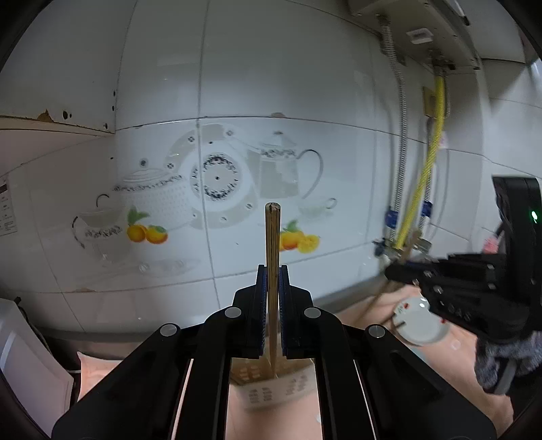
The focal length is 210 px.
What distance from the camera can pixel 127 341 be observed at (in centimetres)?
27.5

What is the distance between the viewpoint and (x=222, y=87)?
9.59 inches

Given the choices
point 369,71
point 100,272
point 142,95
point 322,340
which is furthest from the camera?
point 369,71

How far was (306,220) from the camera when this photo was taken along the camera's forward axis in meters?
0.358

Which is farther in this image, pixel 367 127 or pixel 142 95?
pixel 367 127

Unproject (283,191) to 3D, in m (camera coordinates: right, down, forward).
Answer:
(0.017, -0.042, 0.326)

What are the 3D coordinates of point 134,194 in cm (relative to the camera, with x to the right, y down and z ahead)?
(-19.2, -3.4, 24.3)

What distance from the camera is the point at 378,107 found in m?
0.344

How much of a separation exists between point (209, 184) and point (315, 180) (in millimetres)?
172

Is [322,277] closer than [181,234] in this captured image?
No

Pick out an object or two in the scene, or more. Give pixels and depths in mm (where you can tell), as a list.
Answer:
- white slotted utensil holder (271, 389): 237 mm
- pale wooden chopstick (273, 237)

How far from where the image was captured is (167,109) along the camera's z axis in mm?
226

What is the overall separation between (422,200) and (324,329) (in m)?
0.528

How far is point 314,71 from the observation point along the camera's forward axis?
0.279 metres

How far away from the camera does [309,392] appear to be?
0.956 feet

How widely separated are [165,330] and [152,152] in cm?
25.0

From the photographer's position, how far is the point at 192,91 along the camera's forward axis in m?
0.231

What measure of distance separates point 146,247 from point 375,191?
17.35 inches
